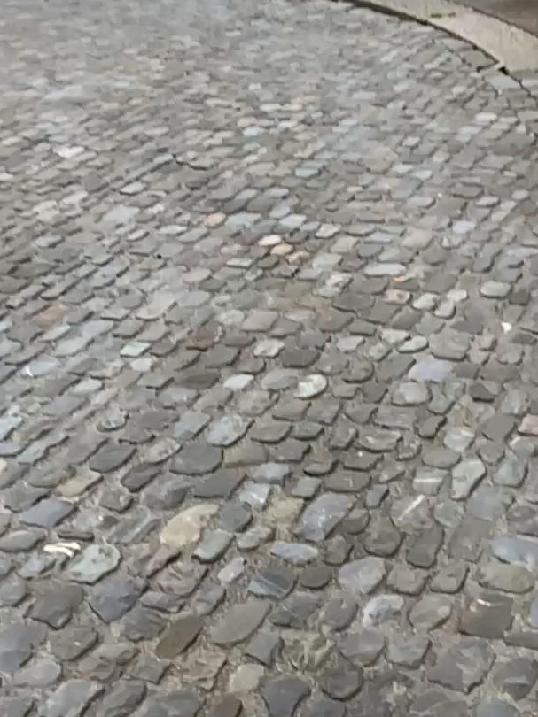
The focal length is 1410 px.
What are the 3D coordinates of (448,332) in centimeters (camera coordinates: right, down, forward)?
(48, -7, 376)

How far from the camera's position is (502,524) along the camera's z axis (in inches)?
113

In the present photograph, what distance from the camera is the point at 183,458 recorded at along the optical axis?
319cm

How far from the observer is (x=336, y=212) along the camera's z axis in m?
4.69

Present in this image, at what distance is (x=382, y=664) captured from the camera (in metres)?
2.47

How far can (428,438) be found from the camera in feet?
10.6

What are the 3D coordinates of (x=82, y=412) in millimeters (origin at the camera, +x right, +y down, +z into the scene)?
(-452, 130, 3444)

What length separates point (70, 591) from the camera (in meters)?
2.73

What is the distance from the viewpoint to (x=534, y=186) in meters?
4.82

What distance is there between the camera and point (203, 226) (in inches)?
183

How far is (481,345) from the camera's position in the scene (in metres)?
3.68

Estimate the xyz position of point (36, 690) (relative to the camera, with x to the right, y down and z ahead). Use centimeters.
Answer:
(-40, 57, 245)
